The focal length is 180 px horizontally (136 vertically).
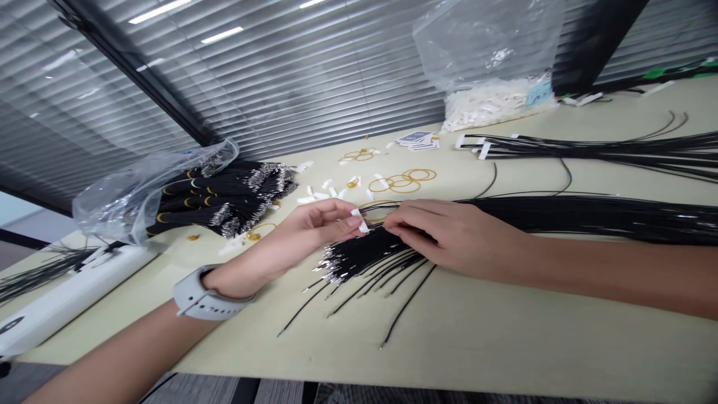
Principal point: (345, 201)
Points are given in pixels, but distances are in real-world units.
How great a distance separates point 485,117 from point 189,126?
78.6 centimetres

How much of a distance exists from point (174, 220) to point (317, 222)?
0.282m

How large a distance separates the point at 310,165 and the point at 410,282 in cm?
39.2

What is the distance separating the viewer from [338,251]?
19.6 cm

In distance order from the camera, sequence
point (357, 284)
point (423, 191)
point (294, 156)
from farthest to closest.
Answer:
point (294, 156)
point (423, 191)
point (357, 284)

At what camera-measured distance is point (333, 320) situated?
0.142m

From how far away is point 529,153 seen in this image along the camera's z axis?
265 millimetres

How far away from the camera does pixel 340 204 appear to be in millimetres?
188

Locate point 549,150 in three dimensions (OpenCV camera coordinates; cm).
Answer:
(29.5, -9.7, 25.5)

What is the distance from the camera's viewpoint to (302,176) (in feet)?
1.342

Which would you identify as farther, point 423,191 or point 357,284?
point 423,191

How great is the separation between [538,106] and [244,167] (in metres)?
0.599

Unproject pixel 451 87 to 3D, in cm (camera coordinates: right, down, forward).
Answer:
(23.1, -32.6, 38.4)

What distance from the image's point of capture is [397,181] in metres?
0.291

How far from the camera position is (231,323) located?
0.161 m

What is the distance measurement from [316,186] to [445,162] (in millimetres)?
239

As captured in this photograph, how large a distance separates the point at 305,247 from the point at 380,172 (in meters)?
0.236

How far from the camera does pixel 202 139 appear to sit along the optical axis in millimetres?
568

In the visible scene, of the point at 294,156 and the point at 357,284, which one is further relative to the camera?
the point at 294,156

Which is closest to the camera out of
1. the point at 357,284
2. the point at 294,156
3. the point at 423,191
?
the point at 357,284

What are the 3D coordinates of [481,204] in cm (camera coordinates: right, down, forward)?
(15.6, 0.6, 20.2)

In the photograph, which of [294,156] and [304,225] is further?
[294,156]

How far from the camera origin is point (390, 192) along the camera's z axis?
0.886 feet
